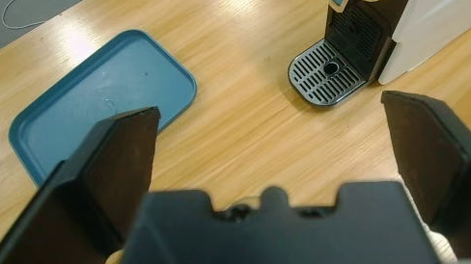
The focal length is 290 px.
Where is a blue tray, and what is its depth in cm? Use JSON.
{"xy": [131, 73], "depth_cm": 41.6}
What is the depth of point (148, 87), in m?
0.41
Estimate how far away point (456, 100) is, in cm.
36.2
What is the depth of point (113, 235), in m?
0.08
